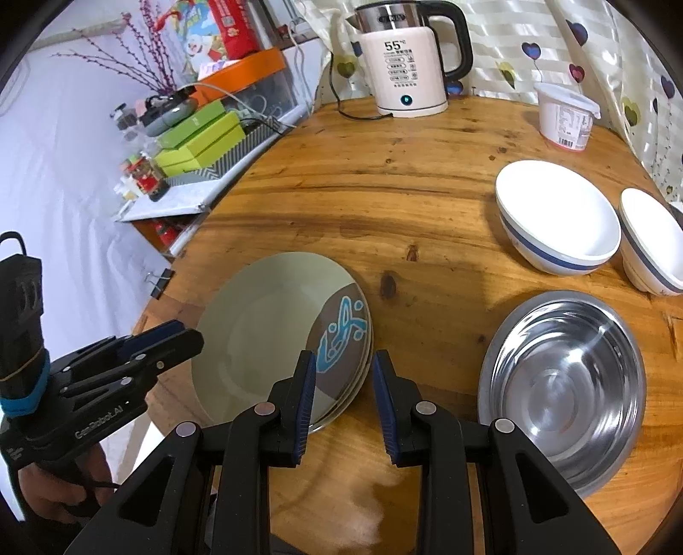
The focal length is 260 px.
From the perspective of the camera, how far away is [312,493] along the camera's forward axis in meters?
0.140

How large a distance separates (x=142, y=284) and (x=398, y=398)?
1.236 meters

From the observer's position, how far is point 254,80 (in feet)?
1.562

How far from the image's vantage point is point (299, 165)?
384 millimetres

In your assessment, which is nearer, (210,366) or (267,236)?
(210,366)

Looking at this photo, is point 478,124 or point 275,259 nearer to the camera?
point 275,259

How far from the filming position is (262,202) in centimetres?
35.0

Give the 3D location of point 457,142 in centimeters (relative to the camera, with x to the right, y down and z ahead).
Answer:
(16.8, -21.3, 30.9)

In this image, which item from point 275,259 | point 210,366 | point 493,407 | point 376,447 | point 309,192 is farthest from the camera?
point 309,192

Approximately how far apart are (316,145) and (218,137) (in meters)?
0.254

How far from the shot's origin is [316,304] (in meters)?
0.199

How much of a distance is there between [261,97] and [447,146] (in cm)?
54.1

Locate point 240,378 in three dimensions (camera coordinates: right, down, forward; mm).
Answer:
(-79, 68, 188)

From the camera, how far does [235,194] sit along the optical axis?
40.1 centimetres

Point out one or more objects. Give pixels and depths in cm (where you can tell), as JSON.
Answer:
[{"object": "larger blue-banded bowl", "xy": [559, 218], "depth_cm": 13.7}, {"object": "smaller white bowl", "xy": [653, 238]}]

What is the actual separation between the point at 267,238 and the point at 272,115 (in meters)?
0.527

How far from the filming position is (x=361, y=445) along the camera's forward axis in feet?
0.499

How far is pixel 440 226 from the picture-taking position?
0.764ft
